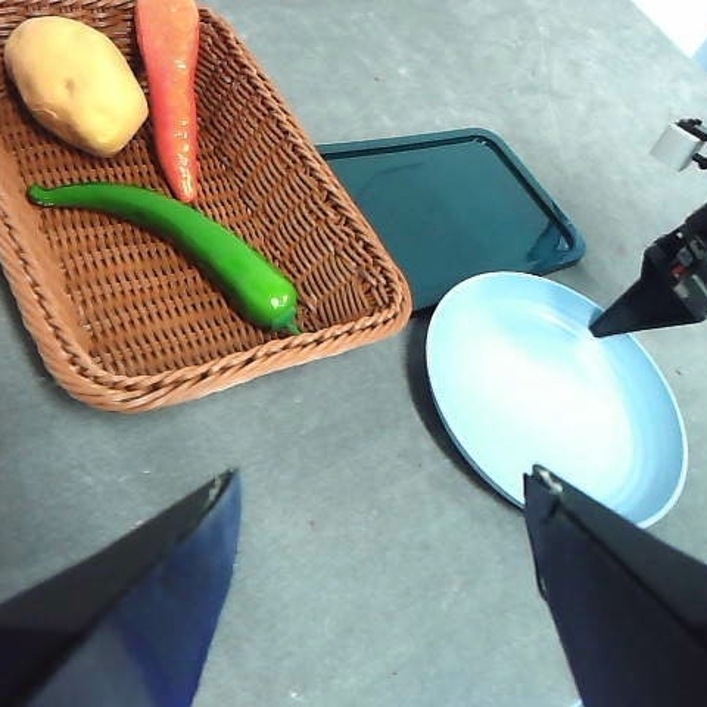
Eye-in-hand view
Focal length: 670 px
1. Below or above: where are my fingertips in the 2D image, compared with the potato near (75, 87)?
below
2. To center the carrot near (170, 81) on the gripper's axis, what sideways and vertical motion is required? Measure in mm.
left by 134 millimetres / up by 84 millimetres
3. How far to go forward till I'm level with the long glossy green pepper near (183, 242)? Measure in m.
approximately 0.266 metres
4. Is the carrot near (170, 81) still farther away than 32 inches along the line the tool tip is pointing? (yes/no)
no
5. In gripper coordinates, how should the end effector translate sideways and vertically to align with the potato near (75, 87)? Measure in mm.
left by 173 millimetres / up by 80 millimetres
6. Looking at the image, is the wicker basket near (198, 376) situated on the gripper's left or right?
left
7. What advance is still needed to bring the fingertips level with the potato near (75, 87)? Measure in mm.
approximately 291 millimetres
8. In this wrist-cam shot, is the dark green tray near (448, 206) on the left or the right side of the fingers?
right
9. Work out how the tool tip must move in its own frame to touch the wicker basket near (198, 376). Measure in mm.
left by 85 millimetres / down by 44 millimetres / forward by 166 millimetres
